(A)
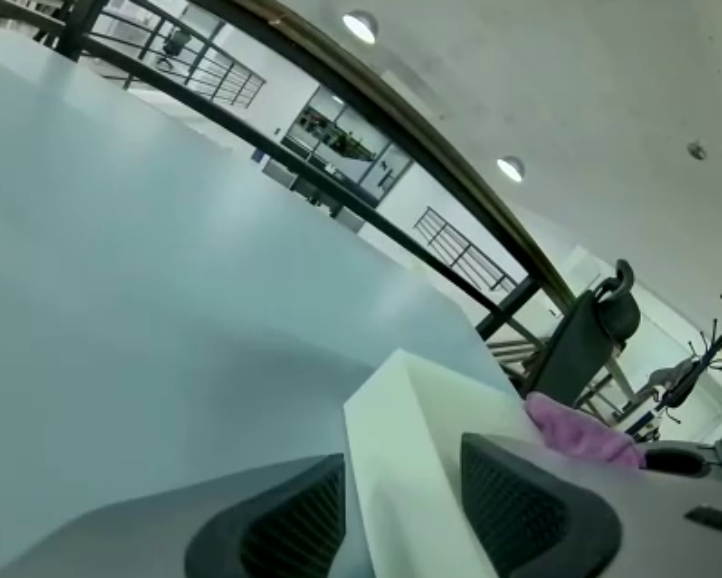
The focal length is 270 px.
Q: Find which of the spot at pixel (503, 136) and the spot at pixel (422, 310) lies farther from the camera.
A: the spot at pixel (503, 136)
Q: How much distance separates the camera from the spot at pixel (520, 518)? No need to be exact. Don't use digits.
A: five centimetres
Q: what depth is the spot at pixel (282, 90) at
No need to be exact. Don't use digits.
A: five hundred twenty-two centimetres
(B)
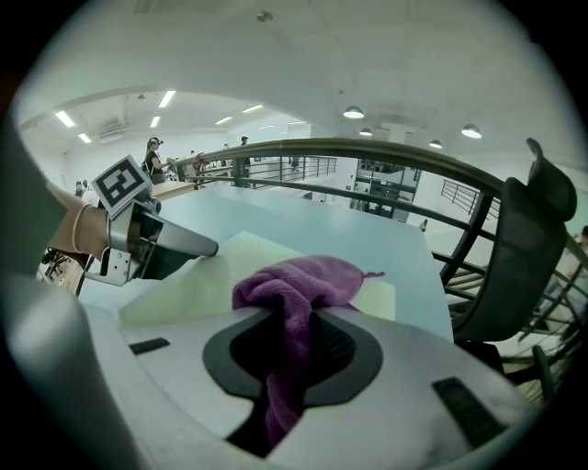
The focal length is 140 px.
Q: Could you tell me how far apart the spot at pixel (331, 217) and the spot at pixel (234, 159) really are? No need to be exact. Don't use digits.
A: eighty-six centimetres
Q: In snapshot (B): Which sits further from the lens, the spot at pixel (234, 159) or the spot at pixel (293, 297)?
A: the spot at pixel (234, 159)
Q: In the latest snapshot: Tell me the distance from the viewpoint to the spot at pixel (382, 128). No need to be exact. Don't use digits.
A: four hundred three centimetres
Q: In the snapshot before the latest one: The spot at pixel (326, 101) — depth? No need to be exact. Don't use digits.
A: five hundred seventy-nine centimetres
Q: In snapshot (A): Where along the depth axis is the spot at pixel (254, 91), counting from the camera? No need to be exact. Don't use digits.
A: five hundred thirteen centimetres
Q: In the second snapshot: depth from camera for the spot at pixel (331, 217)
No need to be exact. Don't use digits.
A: forty-four centimetres
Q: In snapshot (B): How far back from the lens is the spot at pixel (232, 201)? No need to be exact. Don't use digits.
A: fifty-eight centimetres
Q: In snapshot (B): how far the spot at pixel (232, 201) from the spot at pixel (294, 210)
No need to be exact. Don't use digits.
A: thirty centimetres
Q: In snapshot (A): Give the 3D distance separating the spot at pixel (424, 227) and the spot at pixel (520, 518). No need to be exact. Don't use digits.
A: six hundred ninety-eight centimetres
